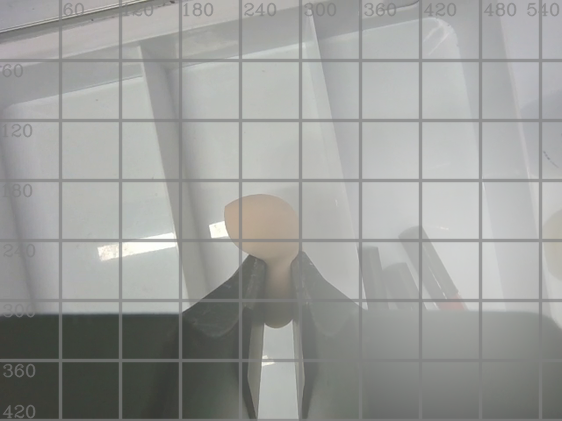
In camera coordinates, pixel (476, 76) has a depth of 0.18 m.
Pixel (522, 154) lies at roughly 0.16 m from the camera.
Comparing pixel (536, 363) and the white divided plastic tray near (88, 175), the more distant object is the white divided plastic tray near (88, 175).
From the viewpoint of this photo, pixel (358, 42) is 0.18 m away.
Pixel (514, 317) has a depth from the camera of 0.03 m.
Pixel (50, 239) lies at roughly 0.19 m from the camera.
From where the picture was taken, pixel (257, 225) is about 0.13 m away.
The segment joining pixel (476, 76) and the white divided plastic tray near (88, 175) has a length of 0.21 m.
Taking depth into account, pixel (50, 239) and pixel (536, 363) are 0.22 m apart.
